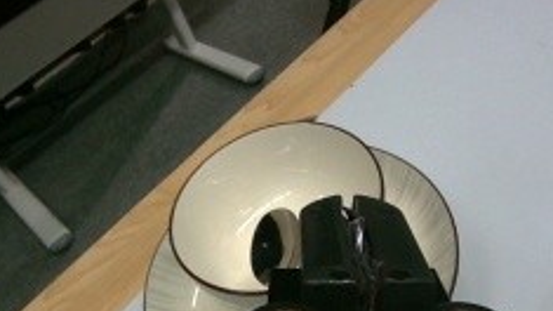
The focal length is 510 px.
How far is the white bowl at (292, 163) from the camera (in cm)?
27.2
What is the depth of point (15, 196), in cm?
151.1
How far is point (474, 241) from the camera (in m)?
0.30
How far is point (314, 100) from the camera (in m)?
0.46
